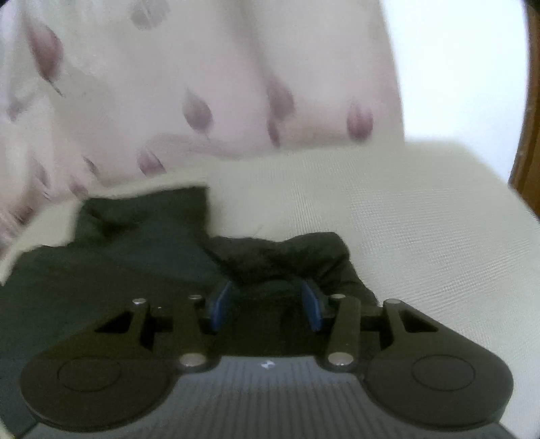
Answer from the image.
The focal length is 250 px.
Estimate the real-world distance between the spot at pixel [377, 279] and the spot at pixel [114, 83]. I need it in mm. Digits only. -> 519
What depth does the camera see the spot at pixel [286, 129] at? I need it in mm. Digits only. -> 415
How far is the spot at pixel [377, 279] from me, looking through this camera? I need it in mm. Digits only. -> 227
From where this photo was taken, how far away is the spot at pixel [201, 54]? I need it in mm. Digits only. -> 339
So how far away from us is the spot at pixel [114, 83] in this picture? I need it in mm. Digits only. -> 349
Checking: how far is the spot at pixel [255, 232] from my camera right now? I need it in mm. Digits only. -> 314
